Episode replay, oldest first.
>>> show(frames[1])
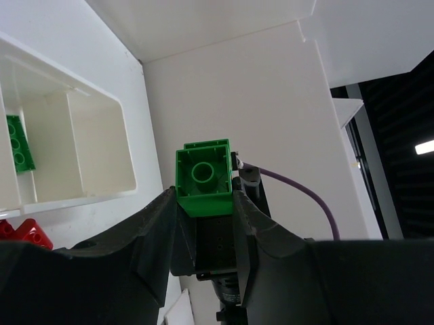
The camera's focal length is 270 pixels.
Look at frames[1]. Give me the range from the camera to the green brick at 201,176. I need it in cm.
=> Relative to the camera, the green brick at 201,176 sits at a depth of 16.7 cm.
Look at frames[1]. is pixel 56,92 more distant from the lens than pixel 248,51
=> Nope.
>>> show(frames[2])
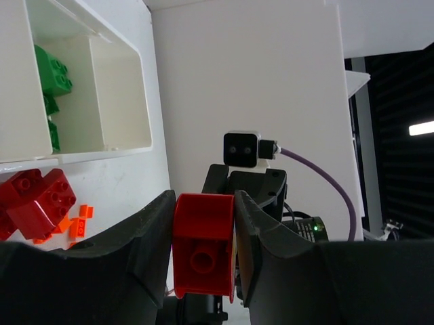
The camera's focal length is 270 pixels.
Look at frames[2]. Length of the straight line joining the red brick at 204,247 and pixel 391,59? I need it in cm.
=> Pixel 391,59 lies at a distance from the red brick at 204,247 of about 390.0 cm.
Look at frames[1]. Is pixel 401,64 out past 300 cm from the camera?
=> Nope.
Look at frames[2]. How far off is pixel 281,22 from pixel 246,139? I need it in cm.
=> distance from pixel 246,139 to pixel 281,22 is roughly 60.9 cm
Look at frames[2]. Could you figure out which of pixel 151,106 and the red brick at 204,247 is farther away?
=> Of pixel 151,106 and the red brick at 204,247, the more distant from the viewpoint is pixel 151,106.
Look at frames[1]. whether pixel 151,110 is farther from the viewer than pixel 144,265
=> Yep.
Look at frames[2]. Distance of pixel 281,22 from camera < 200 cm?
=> Yep.
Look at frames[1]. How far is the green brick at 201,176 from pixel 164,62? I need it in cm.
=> The 3D distance between the green brick at 201,176 and pixel 164,62 comes to 79.1 cm.
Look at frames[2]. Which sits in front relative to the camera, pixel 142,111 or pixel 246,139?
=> Comparing pixel 142,111 with pixel 246,139, the nearer to the camera is pixel 246,139.
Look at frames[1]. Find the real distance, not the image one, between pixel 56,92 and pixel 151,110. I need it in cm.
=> Straight-line distance, pixel 56,92 to pixel 151,110: 55.4 cm.
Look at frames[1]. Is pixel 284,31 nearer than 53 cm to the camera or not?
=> Nope.
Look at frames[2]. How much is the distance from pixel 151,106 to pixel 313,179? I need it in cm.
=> A string stretched from pixel 151,106 to pixel 313,179 would measure 49.2 cm.
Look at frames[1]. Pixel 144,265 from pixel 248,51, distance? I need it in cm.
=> Pixel 248,51 lies at a distance from pixel 144,265 of about 84.3 cm.
